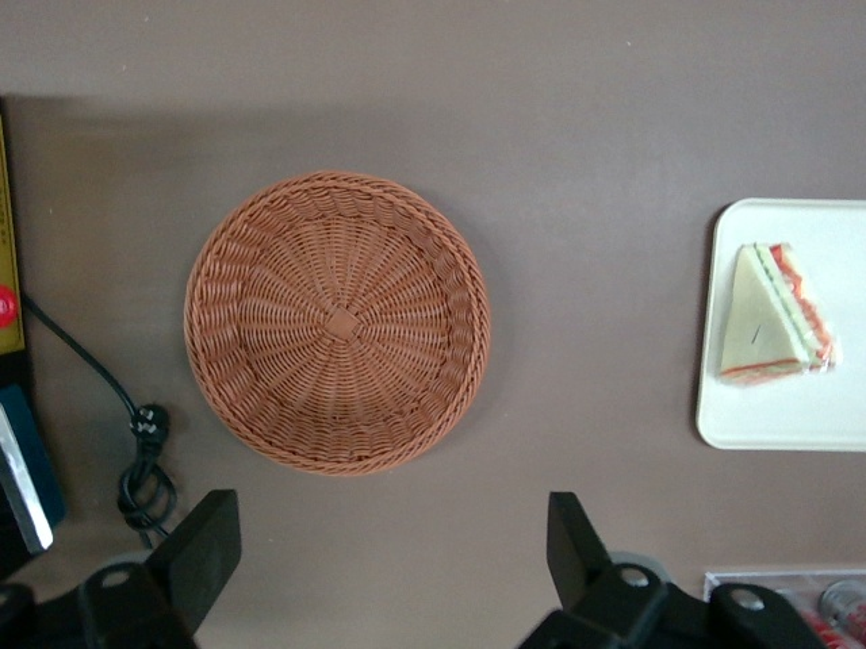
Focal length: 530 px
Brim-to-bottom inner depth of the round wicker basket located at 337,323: 4.6 centimetres
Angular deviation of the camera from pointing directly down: 7°
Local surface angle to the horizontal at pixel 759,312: 89°
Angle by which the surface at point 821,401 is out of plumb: 89°
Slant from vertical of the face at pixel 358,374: 88°
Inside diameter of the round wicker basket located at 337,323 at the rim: 27.6 centimetres
